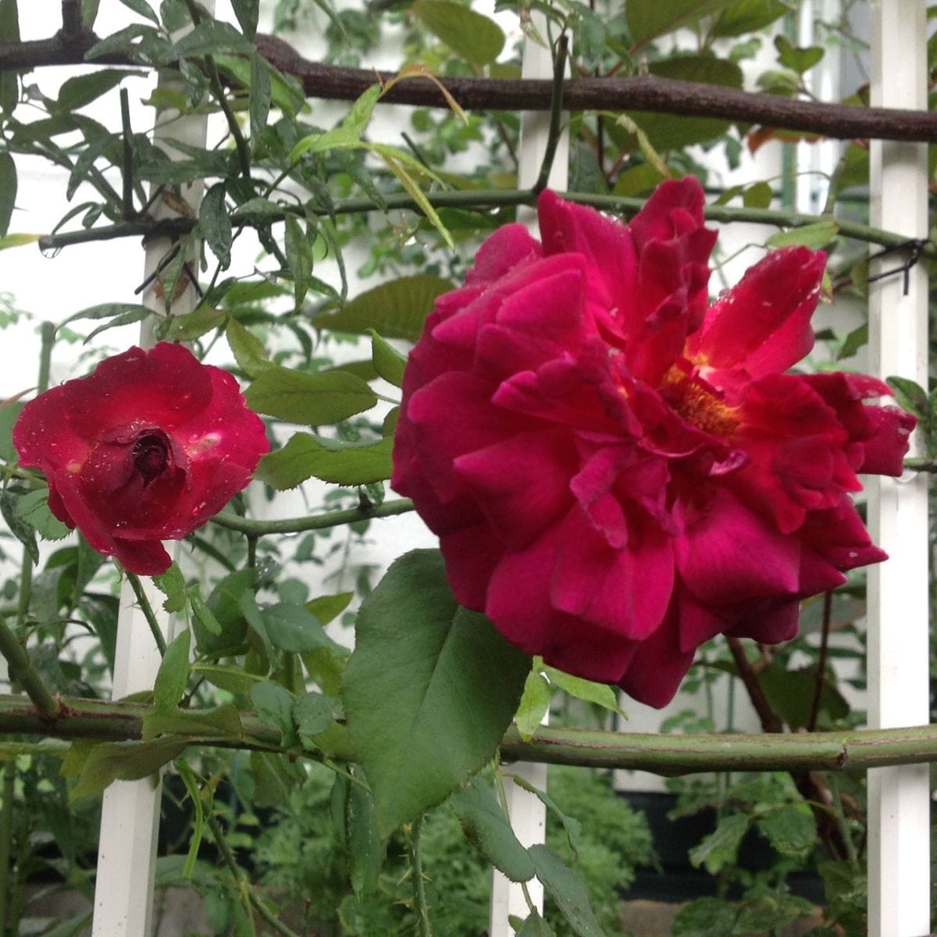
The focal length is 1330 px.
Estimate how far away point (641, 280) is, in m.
0.271
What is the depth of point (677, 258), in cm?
26.5
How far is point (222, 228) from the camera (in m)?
0.413
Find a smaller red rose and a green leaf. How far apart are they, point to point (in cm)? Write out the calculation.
Smaller red rose: at (140, 450), depth ~ 30.7 cm
Green leaf: at (426, 690), depth ~ 28.0 cm
Offset across the image ~ 8.4 cm
Depth offset = 30.7 - 28.0 = 2.7 cm
Straight-line distance = sqrt(offset across the image**2 + depth offset**2) = sqrt(8.4**2 + 2.7**2) = 8.8 cm
